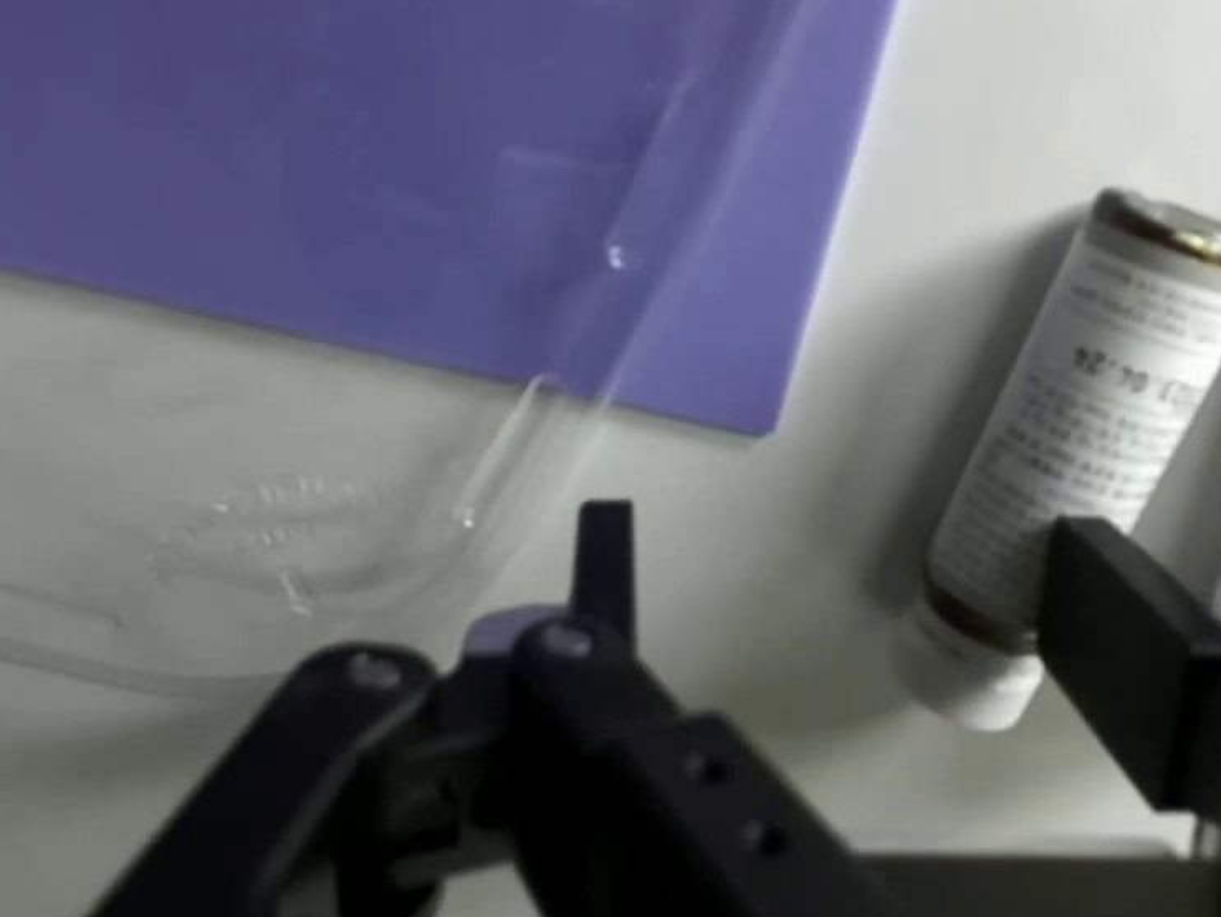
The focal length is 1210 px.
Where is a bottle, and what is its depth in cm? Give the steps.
Location: (1153, 292)
Opposite edges: (950, 715), (1191, 213)
Span in the image = √((1191 − 950)² + (715 − 213)²) = 557 px
True span ≈ 7.8 cm
Distance = focal length × true span / span in the image = 1210 × 7.8 / 557 = 16.9 cm
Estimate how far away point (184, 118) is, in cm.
17.5
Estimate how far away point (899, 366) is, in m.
0.18
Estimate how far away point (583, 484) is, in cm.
19.2
